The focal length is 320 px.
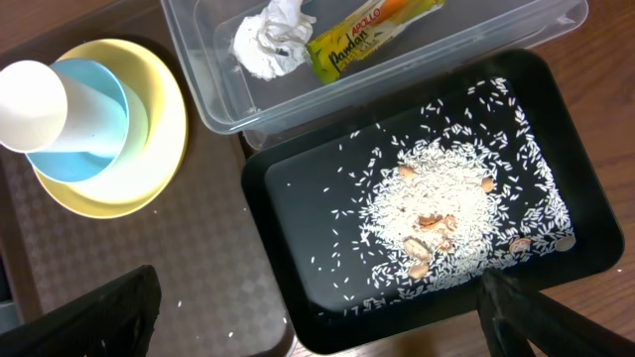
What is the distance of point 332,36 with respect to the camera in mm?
294

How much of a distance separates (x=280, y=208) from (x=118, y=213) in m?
0.17

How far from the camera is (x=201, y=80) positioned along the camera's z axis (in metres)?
0.23

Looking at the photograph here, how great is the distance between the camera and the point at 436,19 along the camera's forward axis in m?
0.30

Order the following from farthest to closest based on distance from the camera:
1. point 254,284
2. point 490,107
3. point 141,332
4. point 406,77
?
point 254,284 > point 490,107 > point 406,77 > point 141,332

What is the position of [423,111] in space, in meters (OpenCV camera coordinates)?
(0.102, -0.061, 0.301)

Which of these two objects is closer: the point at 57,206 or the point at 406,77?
the point at 406,77

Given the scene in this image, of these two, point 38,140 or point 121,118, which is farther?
point 121,118

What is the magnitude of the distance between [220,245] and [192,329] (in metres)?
0.09

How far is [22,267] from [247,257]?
267 millimetres

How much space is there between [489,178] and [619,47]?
0.16 metres

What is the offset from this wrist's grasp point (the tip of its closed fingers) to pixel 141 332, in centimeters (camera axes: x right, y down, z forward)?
(-4.6, 0.7, -0.9)

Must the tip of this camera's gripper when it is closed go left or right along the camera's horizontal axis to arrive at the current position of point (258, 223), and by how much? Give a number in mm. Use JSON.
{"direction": "left", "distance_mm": 52}

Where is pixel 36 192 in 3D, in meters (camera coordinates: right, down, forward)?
(-0.318, 0.018, 0.365)

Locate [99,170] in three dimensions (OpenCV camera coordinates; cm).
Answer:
(-22.1, -0.7, 32.8)

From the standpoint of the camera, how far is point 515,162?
288 mm

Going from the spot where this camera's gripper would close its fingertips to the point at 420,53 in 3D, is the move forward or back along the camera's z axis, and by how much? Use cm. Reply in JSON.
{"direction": "forward", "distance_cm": 11.7}

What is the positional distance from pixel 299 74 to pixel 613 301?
1.143 feet

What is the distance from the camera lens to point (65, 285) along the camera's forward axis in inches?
14.00

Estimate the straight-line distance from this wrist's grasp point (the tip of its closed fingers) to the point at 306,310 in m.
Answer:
0.23

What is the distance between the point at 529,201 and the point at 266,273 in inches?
9.99

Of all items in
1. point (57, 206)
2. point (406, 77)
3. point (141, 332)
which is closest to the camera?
point (141, 332)

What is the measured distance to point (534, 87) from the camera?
273 mm

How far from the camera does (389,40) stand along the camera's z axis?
28.5 cm

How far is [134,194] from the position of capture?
33.8cm

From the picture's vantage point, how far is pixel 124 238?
347mm
